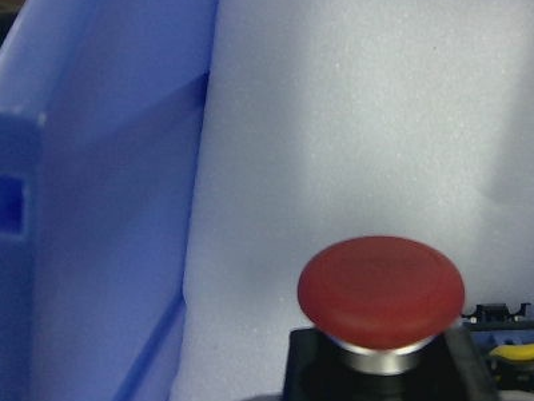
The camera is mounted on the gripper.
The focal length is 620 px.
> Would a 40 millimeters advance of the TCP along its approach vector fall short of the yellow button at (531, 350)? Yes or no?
No
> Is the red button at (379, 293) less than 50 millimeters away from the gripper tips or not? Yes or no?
Yes
